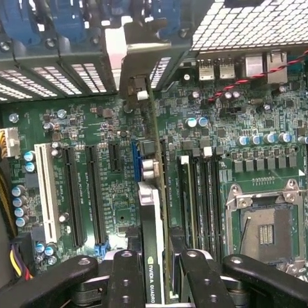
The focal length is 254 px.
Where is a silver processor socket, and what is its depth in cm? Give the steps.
Position in the image: (268, 225)
Edges: (225, 223), (302, 221)
Size in the image = √((302 − 225)² + (223 − 221)²) = 77 px
Real size ≈ 7.6 cm
Depth = focal length × real size ÷ size in the image = 254 × 7.6 ÷ 77 = 25.1 cm
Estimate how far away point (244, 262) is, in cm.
9.7
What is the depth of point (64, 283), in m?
0.09
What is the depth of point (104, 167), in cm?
22.9
